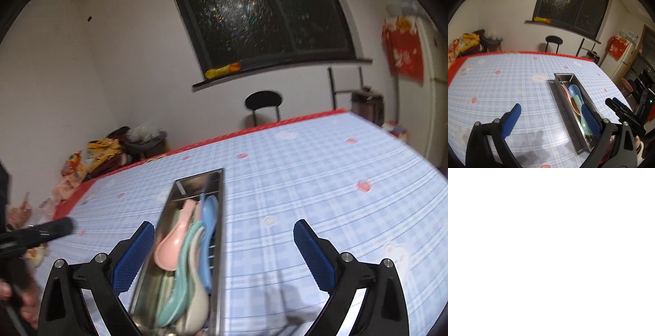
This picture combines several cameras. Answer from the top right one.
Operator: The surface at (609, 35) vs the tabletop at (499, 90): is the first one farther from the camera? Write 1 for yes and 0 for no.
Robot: 1
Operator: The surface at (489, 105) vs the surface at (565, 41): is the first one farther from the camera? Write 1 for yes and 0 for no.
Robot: 0
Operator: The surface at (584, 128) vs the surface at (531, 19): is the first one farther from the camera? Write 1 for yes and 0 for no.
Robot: 0
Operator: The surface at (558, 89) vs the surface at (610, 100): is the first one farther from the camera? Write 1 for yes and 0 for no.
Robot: 1
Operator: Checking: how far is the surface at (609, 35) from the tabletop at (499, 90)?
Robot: 86.0 inches
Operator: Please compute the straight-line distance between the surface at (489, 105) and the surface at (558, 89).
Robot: 9.4 inches
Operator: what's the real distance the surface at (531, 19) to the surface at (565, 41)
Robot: 26.9 inches
